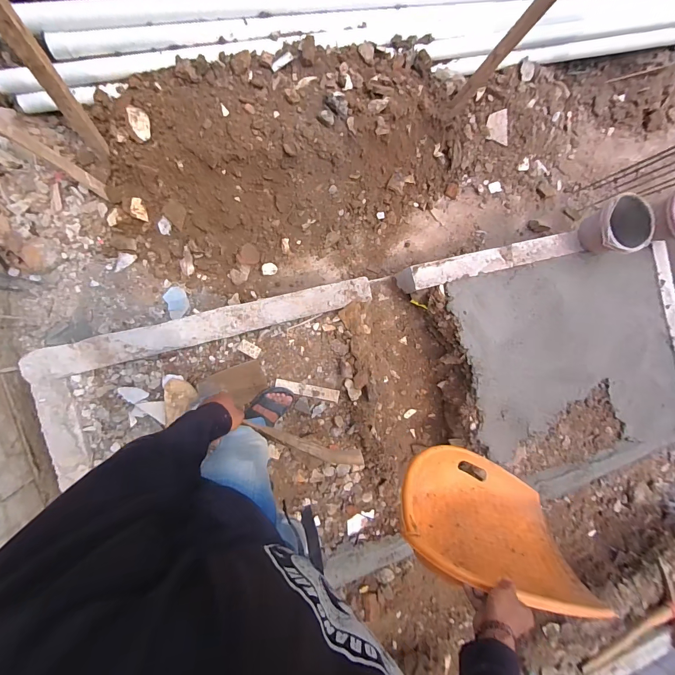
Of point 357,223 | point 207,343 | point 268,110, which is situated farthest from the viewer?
point 357,223

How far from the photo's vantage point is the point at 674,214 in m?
1.355

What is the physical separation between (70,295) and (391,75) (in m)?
1.569

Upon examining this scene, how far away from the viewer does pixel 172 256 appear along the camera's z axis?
1.479 meters

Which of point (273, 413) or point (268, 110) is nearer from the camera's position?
point (273, 413)

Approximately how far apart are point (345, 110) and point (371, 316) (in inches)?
32.37

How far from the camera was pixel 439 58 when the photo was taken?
147.7 cm

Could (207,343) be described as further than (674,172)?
No

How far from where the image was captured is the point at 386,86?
1423mm

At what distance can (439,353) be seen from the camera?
148.0cm

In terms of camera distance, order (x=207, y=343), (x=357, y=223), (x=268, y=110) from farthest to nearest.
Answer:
(x=357, y=223) → (x=268, y=110) → (x=207, y=343)

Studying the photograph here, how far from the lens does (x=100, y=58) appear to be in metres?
1.266

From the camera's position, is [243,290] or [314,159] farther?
[243,290]

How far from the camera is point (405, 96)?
1432 millimetres

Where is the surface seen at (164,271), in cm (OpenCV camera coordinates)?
(-73.5, -28.1, 148.9)

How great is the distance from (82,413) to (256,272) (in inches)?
33.22

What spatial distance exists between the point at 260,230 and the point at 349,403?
0.833 m

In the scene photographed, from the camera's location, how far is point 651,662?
1396mm

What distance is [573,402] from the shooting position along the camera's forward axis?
1465 mm

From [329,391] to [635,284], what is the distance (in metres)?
1.439

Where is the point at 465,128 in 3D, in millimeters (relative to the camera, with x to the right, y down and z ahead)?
(593, -966, 1626)

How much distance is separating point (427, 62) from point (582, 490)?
1888 mm

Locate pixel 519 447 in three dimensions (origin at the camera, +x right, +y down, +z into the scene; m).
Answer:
(0.736, 0.444, 1.415)
